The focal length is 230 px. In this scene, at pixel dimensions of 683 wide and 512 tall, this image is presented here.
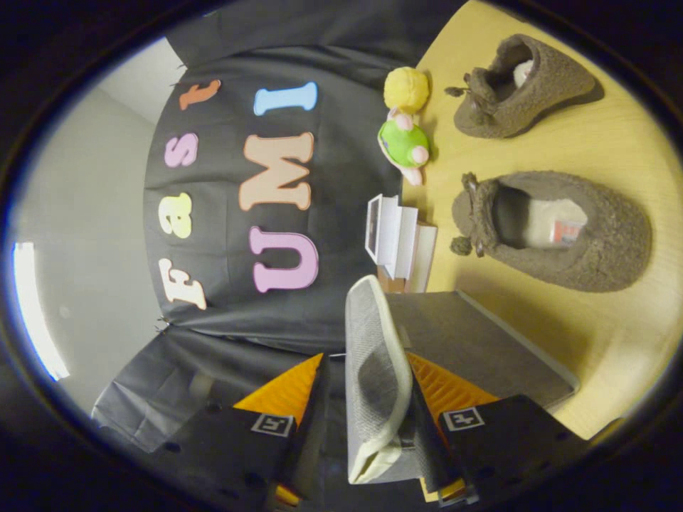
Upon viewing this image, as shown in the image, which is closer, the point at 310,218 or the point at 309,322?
the point at 310,218

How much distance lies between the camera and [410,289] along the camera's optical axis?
1.615 feet

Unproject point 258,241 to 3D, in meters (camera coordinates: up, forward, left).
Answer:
(0.073, 0.958, 0.357)

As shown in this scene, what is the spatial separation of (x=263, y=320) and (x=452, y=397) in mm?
1097

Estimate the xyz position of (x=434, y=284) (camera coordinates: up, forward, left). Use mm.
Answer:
(-65, 441, -187)

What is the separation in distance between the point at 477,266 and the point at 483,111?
0.760 feet

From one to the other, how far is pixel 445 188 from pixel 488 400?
1.381 feet

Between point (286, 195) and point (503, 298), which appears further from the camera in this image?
point (286, 195)

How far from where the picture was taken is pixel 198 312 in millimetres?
1102

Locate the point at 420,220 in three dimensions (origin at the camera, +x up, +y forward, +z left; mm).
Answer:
(103, 543, -193)

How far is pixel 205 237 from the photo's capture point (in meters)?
0.97

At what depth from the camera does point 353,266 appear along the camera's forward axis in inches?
37.76

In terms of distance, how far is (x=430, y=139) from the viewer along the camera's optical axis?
456 millimetres

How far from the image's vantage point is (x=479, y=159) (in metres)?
0.27

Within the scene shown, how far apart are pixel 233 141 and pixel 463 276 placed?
3.414 feet

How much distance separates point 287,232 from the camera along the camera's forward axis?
0.94 meters

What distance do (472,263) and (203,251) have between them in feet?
3.65

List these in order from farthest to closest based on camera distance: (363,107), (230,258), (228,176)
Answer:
(230,258) > (228,176) > (363,107)

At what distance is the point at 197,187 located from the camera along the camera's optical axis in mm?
907

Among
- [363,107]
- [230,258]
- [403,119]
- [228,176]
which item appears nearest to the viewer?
[403,119]

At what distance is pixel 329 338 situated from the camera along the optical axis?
1032 mm

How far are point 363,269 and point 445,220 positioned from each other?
585 millimetres
